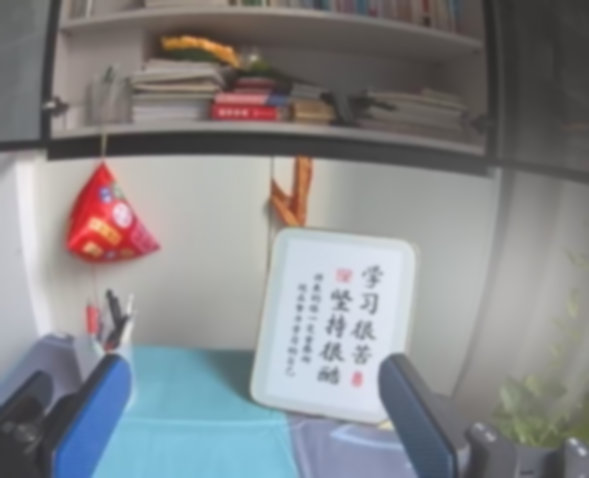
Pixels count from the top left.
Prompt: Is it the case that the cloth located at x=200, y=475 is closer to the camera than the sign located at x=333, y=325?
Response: Yes.

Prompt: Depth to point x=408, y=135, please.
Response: Approx. 74.4 cm.

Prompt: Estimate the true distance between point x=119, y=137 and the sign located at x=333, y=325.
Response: Approx. 57.6 cm.

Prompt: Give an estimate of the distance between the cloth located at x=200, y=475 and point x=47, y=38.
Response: Approx. 88.8 cm.

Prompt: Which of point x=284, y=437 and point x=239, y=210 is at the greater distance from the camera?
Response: Point x=239, y=210.

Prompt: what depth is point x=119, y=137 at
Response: Approx. 68.2 cm.

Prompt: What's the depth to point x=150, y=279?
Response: Approx. 74.0 cm.

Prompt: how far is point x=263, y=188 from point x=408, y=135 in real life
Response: Approx. 33.7 cm.

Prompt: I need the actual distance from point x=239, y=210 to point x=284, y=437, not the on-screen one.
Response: Approx. 45.9 cm.

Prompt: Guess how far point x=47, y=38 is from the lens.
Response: Approx. 58.8 cm.

